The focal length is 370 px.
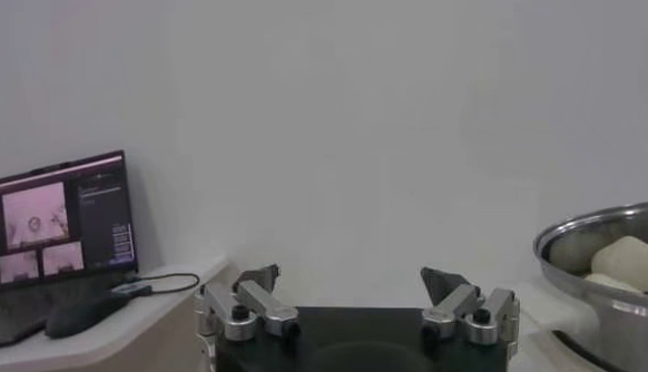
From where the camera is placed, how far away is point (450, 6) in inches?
24.76

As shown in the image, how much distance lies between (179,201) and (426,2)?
605 millimetres

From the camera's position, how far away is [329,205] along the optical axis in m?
0.703

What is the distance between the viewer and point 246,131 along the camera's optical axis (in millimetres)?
720

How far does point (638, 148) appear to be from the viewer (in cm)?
59.3

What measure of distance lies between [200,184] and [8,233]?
0.418 m

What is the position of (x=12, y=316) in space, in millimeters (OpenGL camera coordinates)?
(-483, -203, -584)

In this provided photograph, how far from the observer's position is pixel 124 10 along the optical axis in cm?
74.2

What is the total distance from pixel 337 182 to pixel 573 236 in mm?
389

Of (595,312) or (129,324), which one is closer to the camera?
(595,312)

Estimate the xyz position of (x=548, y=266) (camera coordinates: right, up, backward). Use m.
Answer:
(0.211, -0.076, -0.335)

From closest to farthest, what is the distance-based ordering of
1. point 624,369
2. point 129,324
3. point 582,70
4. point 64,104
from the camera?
point 624,369 < point 129,324 < point 582,70 < point 64,104

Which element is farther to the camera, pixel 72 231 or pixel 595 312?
pixel 72 231

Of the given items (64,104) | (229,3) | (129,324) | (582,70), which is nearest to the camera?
(129,324)

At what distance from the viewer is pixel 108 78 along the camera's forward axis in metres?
0.761

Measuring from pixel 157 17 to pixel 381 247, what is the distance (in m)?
0.631

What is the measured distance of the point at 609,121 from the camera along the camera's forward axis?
0.599m

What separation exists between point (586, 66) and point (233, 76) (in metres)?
0.632

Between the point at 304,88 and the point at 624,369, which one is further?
the point at 304,88

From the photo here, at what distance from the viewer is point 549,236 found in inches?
16.63

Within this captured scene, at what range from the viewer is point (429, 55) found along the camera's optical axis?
64.6cm

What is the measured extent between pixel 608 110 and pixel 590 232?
28.7cm

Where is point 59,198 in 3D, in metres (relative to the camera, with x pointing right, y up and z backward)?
(-0.533, -0.026, -0.752)
